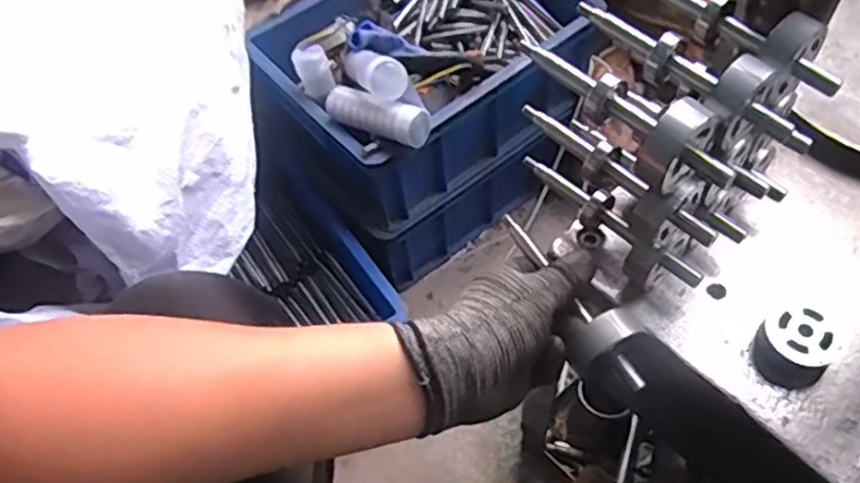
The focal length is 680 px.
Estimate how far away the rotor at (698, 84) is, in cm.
42.3
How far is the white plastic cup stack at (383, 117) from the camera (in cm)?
77.9
